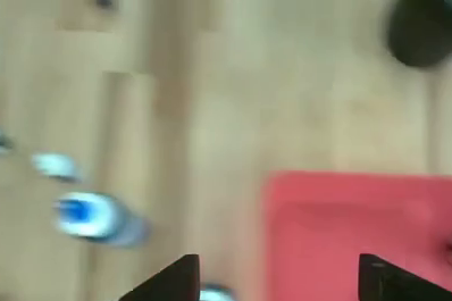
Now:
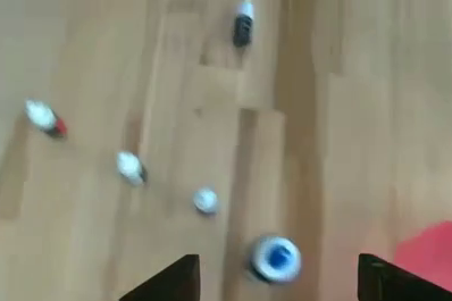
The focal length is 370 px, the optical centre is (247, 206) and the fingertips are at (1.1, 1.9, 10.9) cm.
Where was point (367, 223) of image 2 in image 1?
[238, 181]
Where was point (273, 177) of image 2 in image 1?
[137, 140]
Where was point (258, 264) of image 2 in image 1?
[123, 228]
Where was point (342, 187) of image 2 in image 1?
[213, 146]
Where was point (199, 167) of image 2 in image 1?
[62, 134]
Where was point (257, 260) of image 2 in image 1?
[122, 225]
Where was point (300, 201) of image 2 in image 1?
[167, 163]
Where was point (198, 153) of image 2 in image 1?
[60, 120]
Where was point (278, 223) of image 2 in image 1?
[143, 186]
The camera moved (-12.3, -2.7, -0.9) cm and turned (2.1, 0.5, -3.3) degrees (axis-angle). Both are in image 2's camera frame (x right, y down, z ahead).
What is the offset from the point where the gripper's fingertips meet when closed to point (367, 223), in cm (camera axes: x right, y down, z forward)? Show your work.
In image 1: (238, 181)
Lens distortion: small
With the camera's turn undone = (238, 181) rotated by (-2.1, -0.5, 3.3) degrees = (236, 194)
Parallax in x = 236 - 367 = -131 px
Pixels from centre = 236 - 247 = -11 px
Depth = (focal length * move right - pixels from centre * move ahead) / parallax = (370 * (-12.3) - (-11) * (-0.9)) / (-131) = (-4551 - 9.9) / (-131) = -4560.9 / (-131) = 34.8 cm
Right of the camera = (x - centre x) * depth / focal length = (367 - 247) * 34.8 / 370 = 11.3 cm
Down from the camera = (y - centre y) * depth / focal length = (223 - 206) * 34.8 / 370 = 1.6 cm
From the fingertips = (right, down, depth) - fingertips = (11.3, 1.6, 34.8) - (1.1, 1.9, 10.9) = (10.2, -0.3, 23.9) cm
Between the fingers? no
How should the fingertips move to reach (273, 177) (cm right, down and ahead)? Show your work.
In image 1: (137, 140)
Lens distortion: small
With the camera's turn undone = (137, 140) rotated by (-2.1, -0.5, 3.3) degrees = (138, 147)
Parallax in x = 138 - 273 = -135 px
Pixels from centre = 138 - 247 = -109 px
Depth = (focal length * move right - pixels from centre * move ahead) / parallax = (370 * (-12.3) - (-109) * (-0.9)) / (-135) = (-4551 - 98.1) / (-135) = -4649.1 / (-135) = 34.4 cm
Right of the camera = (x - centre x) * depth / focal length = (273 - 247) * 34.4 / 370 = 2.4 cm
Down from the camera = (y - centre y) * depth / focal length = (177 - 206) * 34.4 / 370 = -2.7 cm
From the fingertips = (right, down, depth) - fingertips = (2.4, -2.7, 34.4) - (1.1, 1.9, 10.9) = (1.3, -4.6, 23.5) cm
Between the fingers? no
